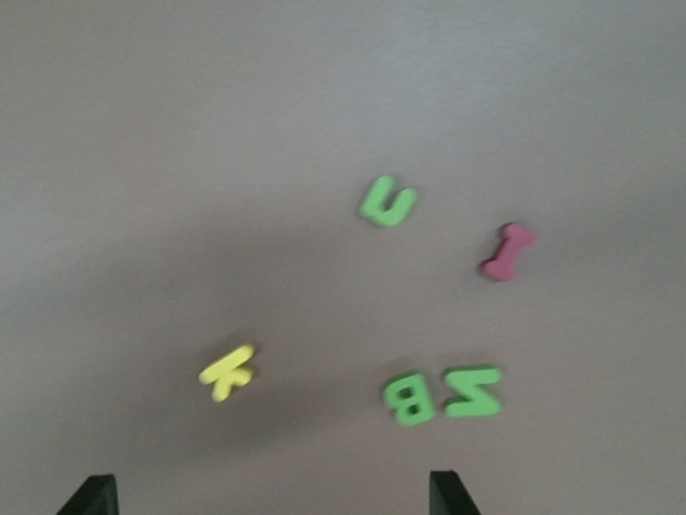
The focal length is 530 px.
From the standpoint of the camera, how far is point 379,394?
0.32 m

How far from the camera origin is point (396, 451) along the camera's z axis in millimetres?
330

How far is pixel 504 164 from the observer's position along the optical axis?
30.2 cm

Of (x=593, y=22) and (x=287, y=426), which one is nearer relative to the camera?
(x=593, y=22)

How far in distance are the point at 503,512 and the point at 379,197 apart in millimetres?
222

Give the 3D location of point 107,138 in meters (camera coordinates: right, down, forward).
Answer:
(-0.131, -0.066, 0.289)

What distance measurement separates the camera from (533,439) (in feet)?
1.09

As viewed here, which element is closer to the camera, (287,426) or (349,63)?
(349,63)

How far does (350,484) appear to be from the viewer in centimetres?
33.3

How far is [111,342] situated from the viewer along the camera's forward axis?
0.31 meters

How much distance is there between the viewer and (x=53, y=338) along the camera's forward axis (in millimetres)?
307

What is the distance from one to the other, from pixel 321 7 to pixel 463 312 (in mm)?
186

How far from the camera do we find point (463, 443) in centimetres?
33.1

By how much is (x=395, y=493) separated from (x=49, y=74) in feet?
1.06

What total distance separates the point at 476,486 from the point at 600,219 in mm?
182

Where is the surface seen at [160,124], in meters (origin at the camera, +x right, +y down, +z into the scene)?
(-0.101, -0.073, 0.289)

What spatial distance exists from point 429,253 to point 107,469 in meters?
0.24

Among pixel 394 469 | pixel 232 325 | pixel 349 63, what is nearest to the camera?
pixel 349 63

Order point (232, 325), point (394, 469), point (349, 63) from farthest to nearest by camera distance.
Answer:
point (394, 469), point (232, 325), point (349, 63)

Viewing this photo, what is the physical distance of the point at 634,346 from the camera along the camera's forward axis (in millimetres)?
324

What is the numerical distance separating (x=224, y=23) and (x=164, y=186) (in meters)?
0.09

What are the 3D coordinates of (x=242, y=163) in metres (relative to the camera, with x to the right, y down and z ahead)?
(-0.056, -0.052, 0.295)

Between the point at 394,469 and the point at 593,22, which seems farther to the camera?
the point at 394,469
